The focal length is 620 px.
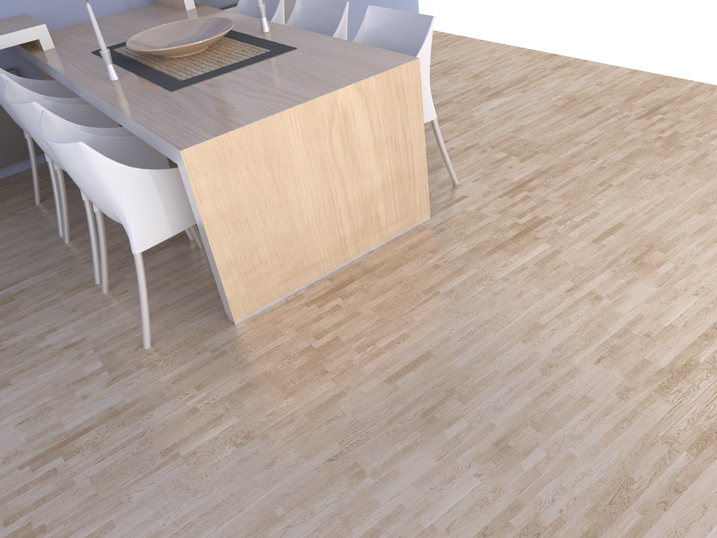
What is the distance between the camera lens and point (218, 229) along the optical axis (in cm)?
213

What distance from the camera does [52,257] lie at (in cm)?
293

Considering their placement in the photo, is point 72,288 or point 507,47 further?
point 507,47

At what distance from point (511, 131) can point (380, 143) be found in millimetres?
1272

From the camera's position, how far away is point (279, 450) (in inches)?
72.4

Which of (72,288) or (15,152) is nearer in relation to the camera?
(72,288)

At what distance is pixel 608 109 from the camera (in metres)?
3.48

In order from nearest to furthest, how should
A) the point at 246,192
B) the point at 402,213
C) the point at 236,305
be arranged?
1. the point at 246,192
2. the point at 236,305
3. the point at 402,213

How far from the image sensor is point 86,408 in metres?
2.09

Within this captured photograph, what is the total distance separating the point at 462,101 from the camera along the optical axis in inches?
151

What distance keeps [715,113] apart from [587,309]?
1.82 m

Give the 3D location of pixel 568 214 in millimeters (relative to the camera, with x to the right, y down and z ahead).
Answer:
(905, -236, 2671)

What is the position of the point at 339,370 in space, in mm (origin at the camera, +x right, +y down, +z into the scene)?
(-64, 341, 2076)

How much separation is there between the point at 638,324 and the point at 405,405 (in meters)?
0.84

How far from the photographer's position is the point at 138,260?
7.10 ft

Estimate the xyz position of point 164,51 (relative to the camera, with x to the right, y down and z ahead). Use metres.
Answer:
(-0.83, -0.93, 2.66)

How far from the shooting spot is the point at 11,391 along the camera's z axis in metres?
2.20

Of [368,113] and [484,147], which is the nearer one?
[368,113]

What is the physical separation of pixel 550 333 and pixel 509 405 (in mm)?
353

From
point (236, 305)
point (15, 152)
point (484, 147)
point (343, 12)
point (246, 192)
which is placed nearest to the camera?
point (246, 192)

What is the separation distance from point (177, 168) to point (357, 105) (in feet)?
2.24

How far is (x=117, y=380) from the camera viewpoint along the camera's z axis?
218 centimetres

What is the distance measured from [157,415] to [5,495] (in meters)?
0.47
